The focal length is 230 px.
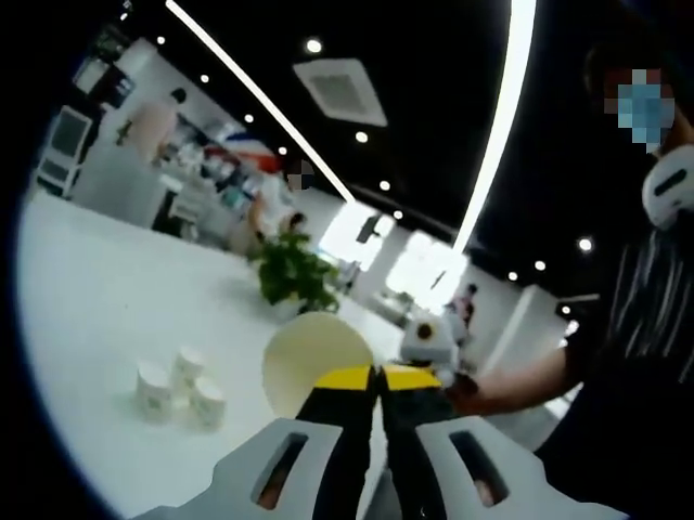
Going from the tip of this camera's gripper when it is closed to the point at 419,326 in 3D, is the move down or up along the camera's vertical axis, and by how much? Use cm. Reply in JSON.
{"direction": "down", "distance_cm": 3.2}

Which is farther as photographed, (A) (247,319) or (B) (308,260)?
(B) (308,260)

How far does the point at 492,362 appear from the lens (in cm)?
406.9

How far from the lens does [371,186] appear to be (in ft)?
17.060

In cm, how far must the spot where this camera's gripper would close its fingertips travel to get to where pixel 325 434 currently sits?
7.0

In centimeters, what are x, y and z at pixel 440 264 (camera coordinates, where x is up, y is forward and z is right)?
(4.0, 534.1, 165.6)

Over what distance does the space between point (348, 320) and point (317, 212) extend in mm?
5471

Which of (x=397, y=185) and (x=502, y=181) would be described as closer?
(x=502, y=181)

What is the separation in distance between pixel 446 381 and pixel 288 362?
175 mm

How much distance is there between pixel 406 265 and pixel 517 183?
3.446 meters

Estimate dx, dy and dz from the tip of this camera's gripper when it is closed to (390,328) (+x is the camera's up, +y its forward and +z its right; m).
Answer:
(-0.437, 1.637, 0.156)

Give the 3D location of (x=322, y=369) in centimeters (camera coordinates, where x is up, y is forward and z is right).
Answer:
(-6.0, 12.3, -2.8)

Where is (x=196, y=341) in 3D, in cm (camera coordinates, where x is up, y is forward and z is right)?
(-17.2, 39.6, -40.0)

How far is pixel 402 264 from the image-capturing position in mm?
5533

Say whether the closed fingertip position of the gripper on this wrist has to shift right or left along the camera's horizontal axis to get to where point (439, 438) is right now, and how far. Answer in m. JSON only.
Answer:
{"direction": "right", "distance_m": 0.022}

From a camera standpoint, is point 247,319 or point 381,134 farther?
point 381,134

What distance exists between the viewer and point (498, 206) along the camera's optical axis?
3.135m

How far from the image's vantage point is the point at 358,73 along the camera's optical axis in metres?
1.504

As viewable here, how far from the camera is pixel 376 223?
7.667 feet

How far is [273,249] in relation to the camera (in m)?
0.773

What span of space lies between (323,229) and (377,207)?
1577 mm

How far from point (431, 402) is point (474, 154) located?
3068 millimetres

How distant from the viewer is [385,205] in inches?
230.38

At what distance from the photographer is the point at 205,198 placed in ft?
7.075

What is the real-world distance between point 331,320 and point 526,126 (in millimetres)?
2535

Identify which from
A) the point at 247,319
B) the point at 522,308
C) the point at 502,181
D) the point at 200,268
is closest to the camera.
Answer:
the point at 247,319

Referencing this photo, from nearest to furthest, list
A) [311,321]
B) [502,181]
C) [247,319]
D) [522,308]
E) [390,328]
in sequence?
[311,321], [247,319], [390,328], [502,181], [522,308]
